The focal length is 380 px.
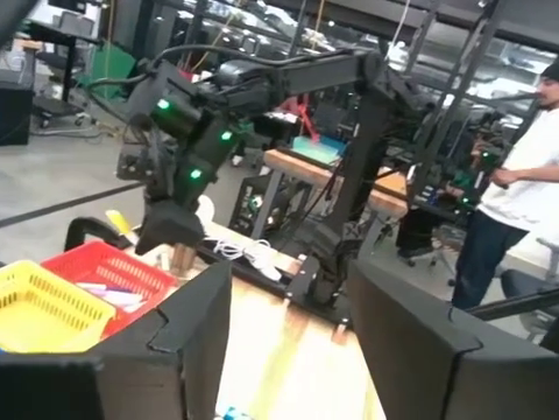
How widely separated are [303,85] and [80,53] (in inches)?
179.03

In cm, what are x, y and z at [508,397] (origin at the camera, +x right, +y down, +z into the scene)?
(3.0, 2.4, 5.0)

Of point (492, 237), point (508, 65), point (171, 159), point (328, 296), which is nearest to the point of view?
point (171, 159)

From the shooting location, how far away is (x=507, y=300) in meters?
0.61

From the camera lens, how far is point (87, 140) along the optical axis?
3897 mm

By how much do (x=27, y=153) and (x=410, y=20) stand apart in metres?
4.20

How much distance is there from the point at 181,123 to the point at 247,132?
0.08 meters

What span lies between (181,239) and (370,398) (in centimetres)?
35.8

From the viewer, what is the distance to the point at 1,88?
2.82m

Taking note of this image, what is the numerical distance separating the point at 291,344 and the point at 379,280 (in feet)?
1.78

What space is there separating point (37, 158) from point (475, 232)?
3286mm

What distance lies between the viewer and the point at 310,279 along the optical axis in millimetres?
749

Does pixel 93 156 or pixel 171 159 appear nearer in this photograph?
pixel 171 159

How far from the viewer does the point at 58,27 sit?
352.3 cm

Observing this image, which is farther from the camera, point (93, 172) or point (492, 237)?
point (93, 172)

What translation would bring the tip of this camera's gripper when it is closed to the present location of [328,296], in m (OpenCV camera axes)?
(0.084, 0.136, 0.572)

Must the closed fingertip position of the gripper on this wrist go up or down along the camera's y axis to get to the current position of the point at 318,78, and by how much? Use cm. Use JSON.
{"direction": "up", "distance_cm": 18.4}

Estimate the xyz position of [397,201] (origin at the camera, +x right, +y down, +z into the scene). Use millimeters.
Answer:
(564, -41, 1850)

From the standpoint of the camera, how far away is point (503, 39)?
416.1 cm

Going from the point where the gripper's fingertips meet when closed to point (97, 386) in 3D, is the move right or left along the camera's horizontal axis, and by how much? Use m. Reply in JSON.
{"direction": "left", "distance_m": 0.021}

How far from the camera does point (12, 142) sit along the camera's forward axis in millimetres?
3095

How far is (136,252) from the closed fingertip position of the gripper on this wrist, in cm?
42.2

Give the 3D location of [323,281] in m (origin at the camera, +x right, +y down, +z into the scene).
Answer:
(0.077, 0.128, 0.679)

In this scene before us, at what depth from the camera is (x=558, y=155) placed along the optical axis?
1872mm

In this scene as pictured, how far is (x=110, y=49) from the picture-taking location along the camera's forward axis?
4517mm

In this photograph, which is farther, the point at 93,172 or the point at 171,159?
the point at 93,172

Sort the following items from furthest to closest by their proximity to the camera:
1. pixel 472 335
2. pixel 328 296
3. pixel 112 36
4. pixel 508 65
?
pixel 112 36
pixel 508 65
pixel 328 296
pixel 472 335
